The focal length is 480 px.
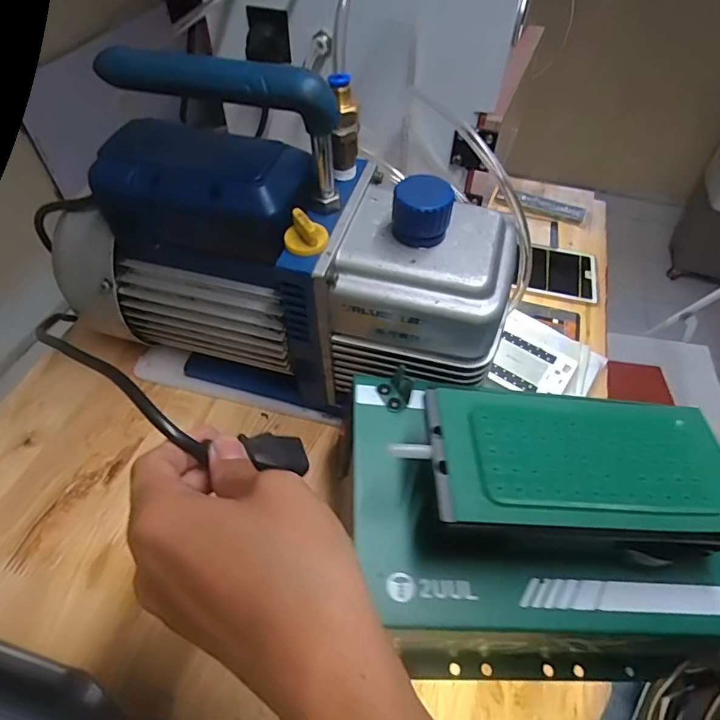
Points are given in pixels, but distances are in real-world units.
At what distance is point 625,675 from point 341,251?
0.320m

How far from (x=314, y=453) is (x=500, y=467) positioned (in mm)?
180

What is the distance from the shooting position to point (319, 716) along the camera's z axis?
0.476ft

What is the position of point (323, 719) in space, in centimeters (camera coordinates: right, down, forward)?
(-1.1, 10.7, 14.4)

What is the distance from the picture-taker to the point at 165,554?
17.0 centimetres

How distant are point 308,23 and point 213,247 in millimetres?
256

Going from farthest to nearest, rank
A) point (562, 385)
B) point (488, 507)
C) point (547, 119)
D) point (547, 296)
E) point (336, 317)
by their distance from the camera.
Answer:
point (547, 119), point (547, 296), point (562, 385), point (336, 317), point (488, 507)

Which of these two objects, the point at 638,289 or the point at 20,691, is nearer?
the point at 20,691

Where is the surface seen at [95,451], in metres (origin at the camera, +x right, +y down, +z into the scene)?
(-0.206, 0.071, 0.378)

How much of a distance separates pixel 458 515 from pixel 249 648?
0.108 metres

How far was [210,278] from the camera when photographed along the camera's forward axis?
0.339 metres

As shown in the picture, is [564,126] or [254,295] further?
[564,126]

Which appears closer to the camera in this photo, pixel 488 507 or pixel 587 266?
pixel 488 507

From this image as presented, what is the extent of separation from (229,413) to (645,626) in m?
0.318

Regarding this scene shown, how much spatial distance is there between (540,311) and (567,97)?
895 millimetres

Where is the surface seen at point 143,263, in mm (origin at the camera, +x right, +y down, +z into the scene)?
(-154, -68, 344)

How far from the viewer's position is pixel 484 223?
31.0 cm

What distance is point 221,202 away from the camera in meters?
0.291

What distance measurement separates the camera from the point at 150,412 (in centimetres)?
23.4

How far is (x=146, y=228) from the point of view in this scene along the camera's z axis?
0.323 m

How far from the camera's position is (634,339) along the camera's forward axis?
1209 mm

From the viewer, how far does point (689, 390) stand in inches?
45.34

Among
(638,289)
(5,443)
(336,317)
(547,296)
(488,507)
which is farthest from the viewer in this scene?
(638,289)
